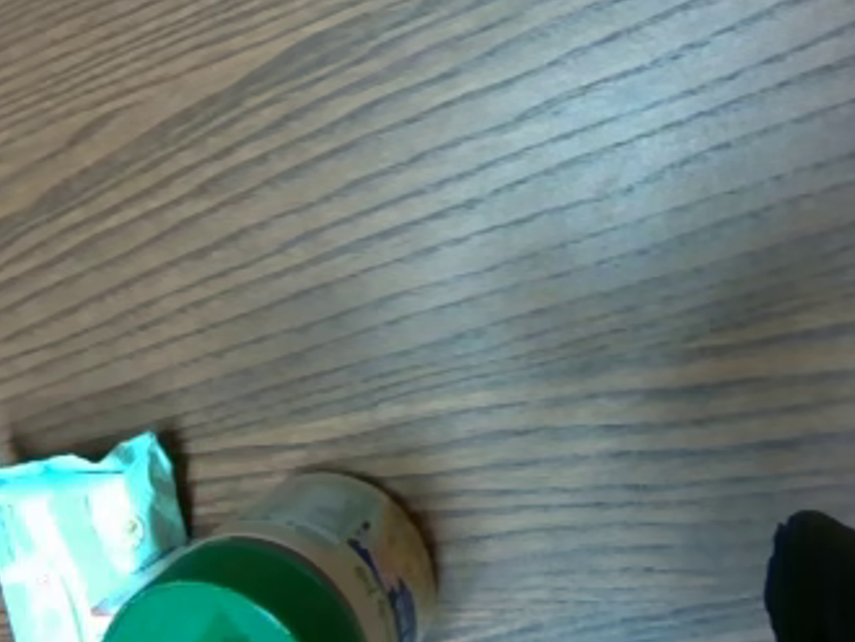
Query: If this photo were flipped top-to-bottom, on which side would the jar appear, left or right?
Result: Left
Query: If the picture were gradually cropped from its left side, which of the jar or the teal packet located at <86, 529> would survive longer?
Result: The jar
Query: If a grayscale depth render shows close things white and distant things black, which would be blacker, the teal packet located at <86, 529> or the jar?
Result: The teal packet
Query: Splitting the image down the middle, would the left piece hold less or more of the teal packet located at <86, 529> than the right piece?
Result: More
